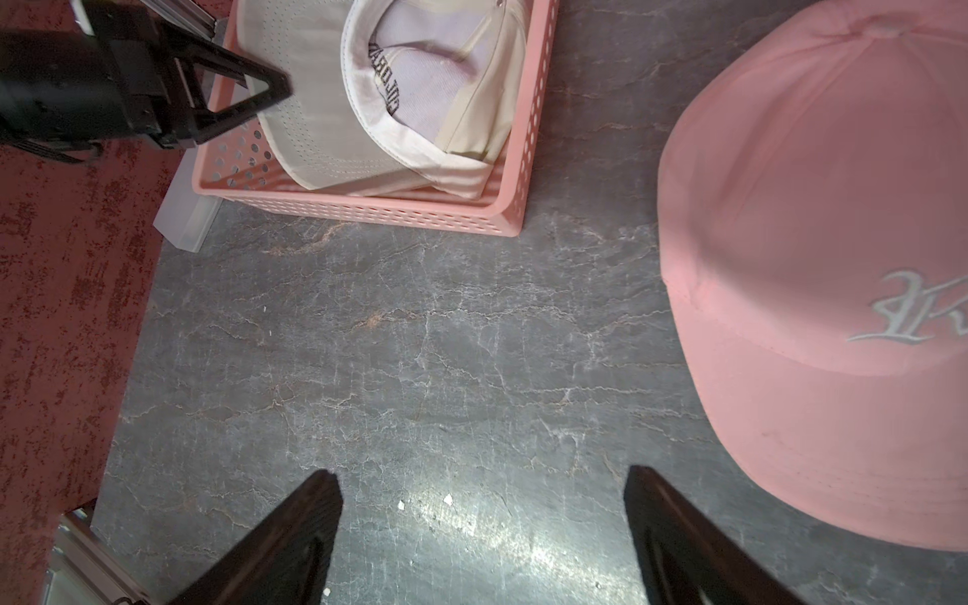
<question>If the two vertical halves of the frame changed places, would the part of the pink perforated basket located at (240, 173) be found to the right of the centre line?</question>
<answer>yes</answer>
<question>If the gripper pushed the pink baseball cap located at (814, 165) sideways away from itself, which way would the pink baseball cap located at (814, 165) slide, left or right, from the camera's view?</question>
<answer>right</answer>
